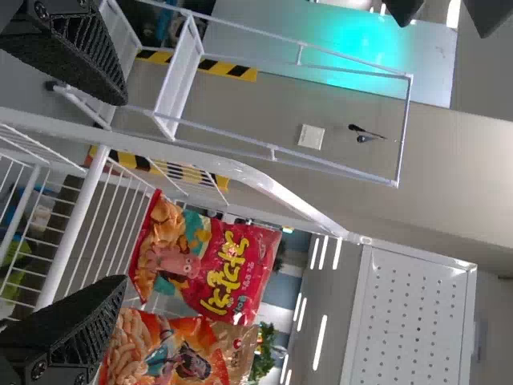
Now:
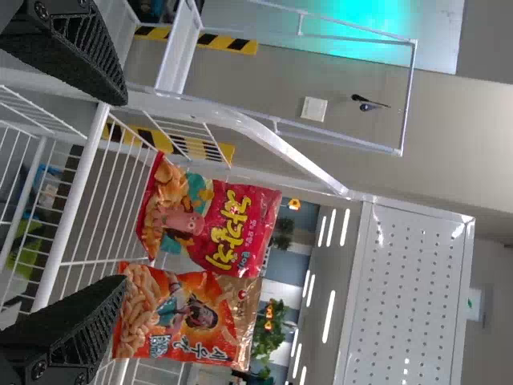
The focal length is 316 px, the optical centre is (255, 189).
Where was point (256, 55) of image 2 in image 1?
[256, 82]
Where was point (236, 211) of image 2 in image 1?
[233, 253]
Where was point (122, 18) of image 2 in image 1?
[124, 41]
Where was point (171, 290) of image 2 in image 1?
[162, 338]
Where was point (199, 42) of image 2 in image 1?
[200, 67]
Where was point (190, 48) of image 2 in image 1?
[190, 73]
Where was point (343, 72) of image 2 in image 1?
[340, 102]
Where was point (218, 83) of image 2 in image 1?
[217, 108]
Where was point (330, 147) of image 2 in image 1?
[327, 175]
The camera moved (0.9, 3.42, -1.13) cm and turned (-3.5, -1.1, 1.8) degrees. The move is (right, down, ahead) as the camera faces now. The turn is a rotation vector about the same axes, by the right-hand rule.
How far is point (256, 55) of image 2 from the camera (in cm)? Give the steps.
Same point in image 1: (256, 82)
Lens distortion: small
Without the rotation = (256, 82) rotated by (3.5, 1.1, -1.8) degrees = (258, 60)
Shift in y = 60 - 55 = 5 px, too small to triangulate
Depth by eye ~ 174.2 cm
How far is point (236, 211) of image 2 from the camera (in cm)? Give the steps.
Same point in image 1: (233, 253)
Lens distortion: small
Without the rotation = (233, 253) rotated by (3.5, 1.1, -1.8) degrees = (241, 234)
Shift in y = 234 - 211 = 23 px
Pixels from centre = 234 - 189 = 45 px
Depth = (focal length * move down - pixels from centre * move ahead) / shift = (316 * 3.42 - 45 * (-1.13)) / 23 = (1080.72 - (-50.85)) / 23 = 1131.57 / 23 = 49.2 cm
